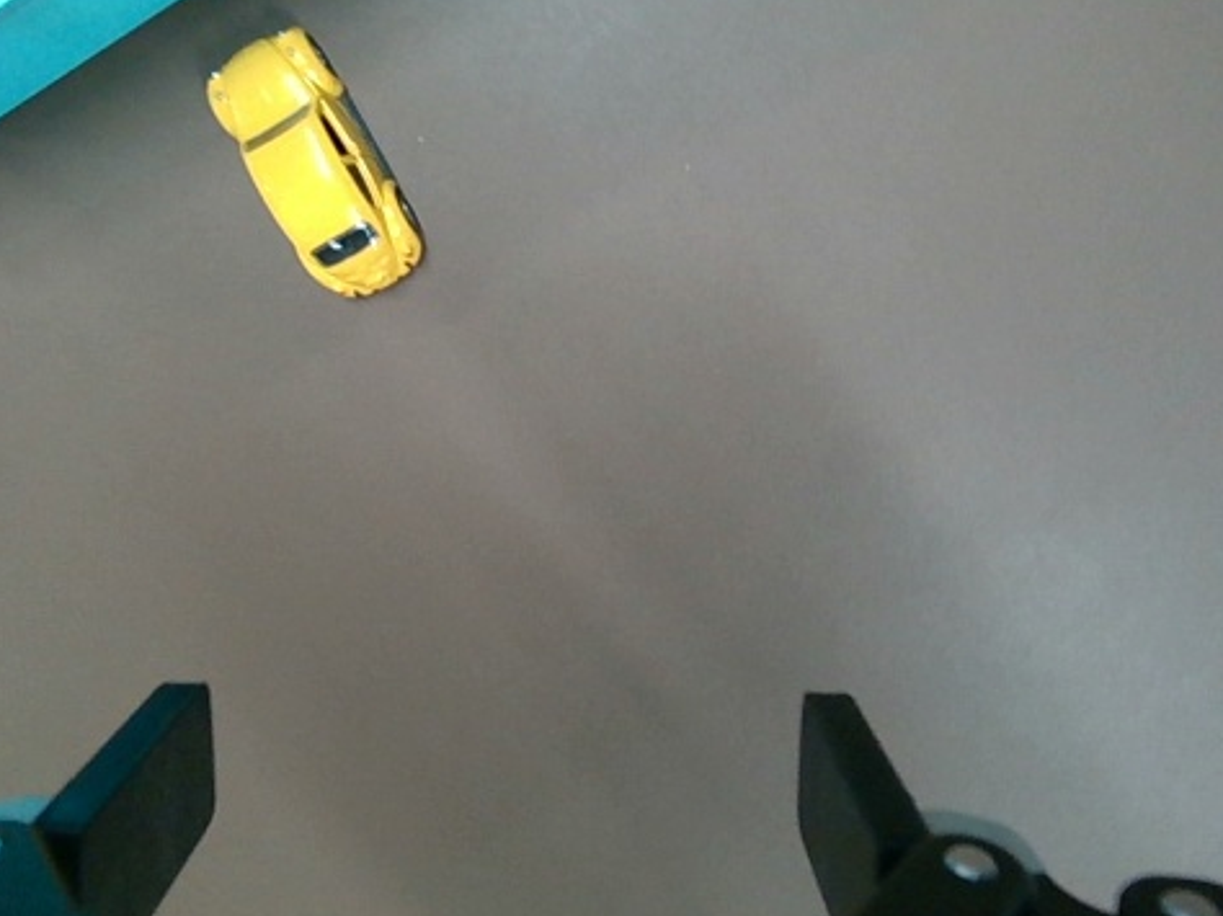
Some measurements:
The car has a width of 1.9 inches.
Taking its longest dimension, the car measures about 4.1 inches.
